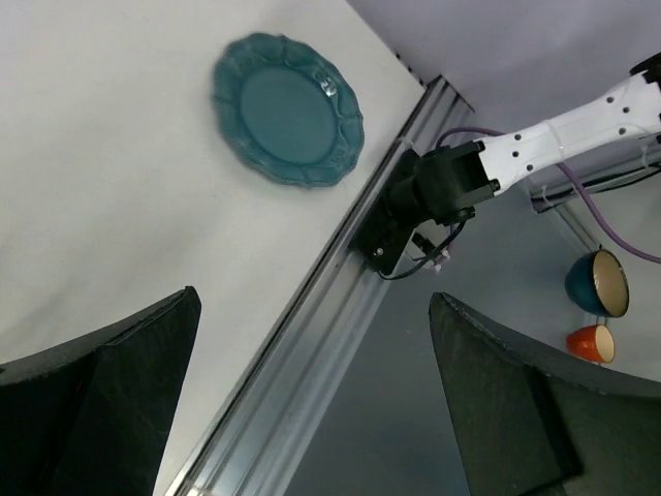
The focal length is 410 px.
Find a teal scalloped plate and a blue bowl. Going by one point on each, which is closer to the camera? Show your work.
Teal scalloped plate: at (290, 116), depth ≈ 50.8 cm
Blue bowl: at (595, 281), depth ≈ 68.8 cm
Comparison: 50.8 < 68.8
Closer to the camera: teal scalloped plate
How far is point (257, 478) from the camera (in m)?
0.394
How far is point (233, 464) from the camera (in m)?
0.386
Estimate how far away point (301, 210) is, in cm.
49.2
